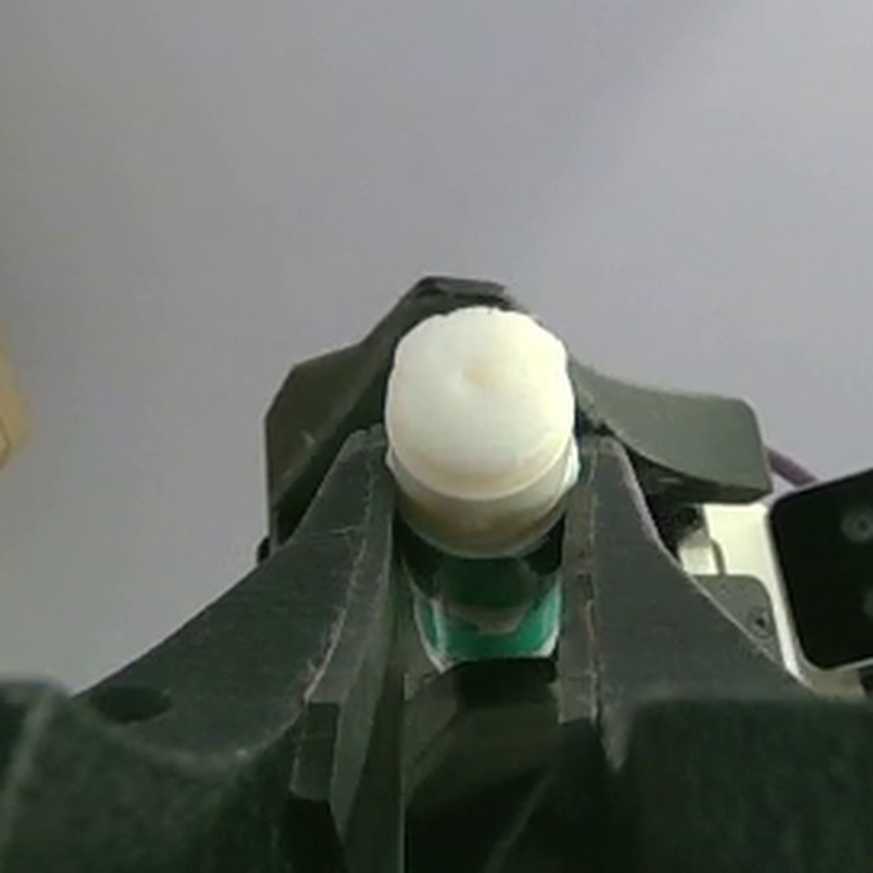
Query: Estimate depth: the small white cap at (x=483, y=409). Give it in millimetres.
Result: 113mm
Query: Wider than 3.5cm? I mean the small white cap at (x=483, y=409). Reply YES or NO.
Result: NO
